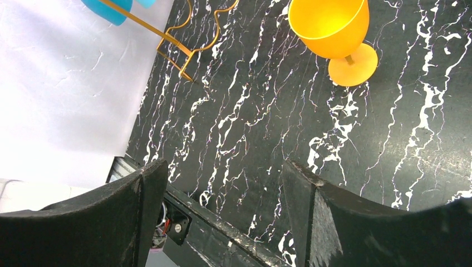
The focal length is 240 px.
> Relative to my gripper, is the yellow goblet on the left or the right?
I'm going with right.
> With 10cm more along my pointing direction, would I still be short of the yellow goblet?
Yes
